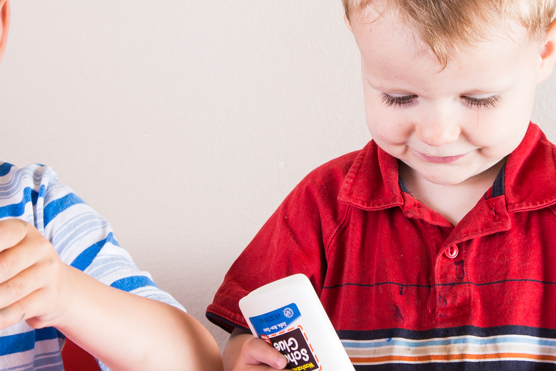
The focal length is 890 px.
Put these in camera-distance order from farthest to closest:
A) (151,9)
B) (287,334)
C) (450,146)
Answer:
(151,9), (450,146), (287,334)

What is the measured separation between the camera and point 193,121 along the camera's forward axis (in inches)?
47.4

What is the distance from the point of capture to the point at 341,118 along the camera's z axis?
123 centimetres

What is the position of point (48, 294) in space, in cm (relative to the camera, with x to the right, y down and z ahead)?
(-18, 8, 66)

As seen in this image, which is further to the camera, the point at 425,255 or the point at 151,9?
the point at 151,9

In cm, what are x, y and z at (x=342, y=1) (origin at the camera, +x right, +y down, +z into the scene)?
(7, -19, 92)

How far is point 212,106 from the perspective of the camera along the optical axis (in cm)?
120

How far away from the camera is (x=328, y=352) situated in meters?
0.67

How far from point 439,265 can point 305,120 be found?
0.37 m

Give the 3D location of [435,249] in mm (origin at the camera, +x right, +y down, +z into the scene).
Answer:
(161, 66, 937)

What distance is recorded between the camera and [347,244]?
960 mm

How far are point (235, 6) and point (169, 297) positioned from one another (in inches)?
19.2

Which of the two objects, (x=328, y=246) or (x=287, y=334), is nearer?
(x=287, y=334)

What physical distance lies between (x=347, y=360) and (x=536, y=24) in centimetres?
37

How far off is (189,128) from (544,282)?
0.51 m

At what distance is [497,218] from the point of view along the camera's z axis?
92 cm

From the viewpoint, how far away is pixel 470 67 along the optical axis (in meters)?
0.79

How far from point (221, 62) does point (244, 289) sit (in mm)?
380

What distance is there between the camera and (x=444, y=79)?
31.1 inches

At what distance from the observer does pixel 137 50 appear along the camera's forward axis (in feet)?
3.87

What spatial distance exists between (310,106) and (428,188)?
303 millimetres

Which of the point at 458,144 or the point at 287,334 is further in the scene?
the point at 458,144

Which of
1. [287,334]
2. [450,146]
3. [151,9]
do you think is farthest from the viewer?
[151,9]
